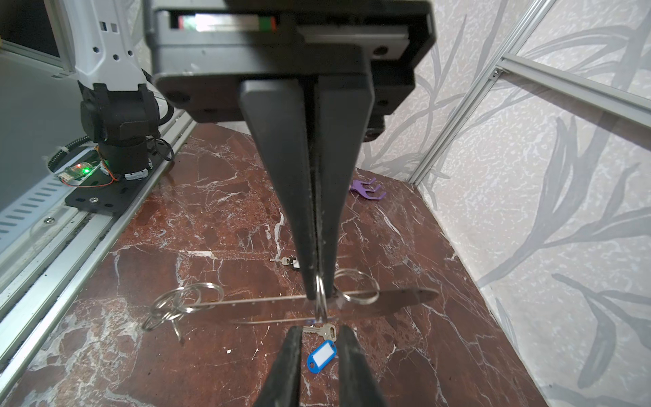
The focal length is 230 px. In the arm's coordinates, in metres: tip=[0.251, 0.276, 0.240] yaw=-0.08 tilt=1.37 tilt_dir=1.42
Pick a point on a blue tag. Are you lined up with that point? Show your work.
Blue tag: at (319, 358)
Where the gripper would land if lowered vertically: below the picture
Error right in the picture ≈ 0.090 m
Error up in the picture ≈ 0.076 m
Picture right, in the arm's axes = (cos(yaw), sin(yaw)) = (cos(-0.08), sin(-0.08)) = (0.997, -0.080)
Picture up, in the arm's axes = (-sin(yaw), cos(yaw)) = (0.080, 0.997)
Move = error right × picture right + error up × picture up = 0.090 × (0.997, -0.080) + 0.076 × (0.080, 0.997) = (0.096, 0.069) m
New position = tip + move = (0.251, 0.276) + (0.096, 0.069) = (0.347, 0.345) m
Distance to move = √(0.096² + 0.069²) = 0.118 m
Lined up (within 0.02 m)? 0.118 ≥ 0.02, so no
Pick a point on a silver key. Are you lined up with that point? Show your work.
Silver key: at (326, 331)
Where the gripper would land if lowered vertically: below the picture
Error right in the picture ≈ 0.101 m
Error up in the picture ≈ 0.111 m
Picture right, in the arm's axes = (cos(yaw), sin(yaw)) = (cos(-0.08), sin(-0.08)) = (0.997, -0.080)
Picture up, in the arm's axes = (-sin(yaw), cos(yaw)) = (0.080, 0.997)
Move = error right × picture right + error up × picture up = 0.101 × (0.997, -0.080) + 0.111 × (0.080, 0.997) = (0.110, 0.103) m
New position = tip + move = (0.251, 0.276) + (0.110, 0.103) = (0.361, 0.379) m
Distance to move = √(0.110² + 0.103²) = 0.151 m
Lined up (within 0.02 m)? 0.151 ≥ 0.02, so no
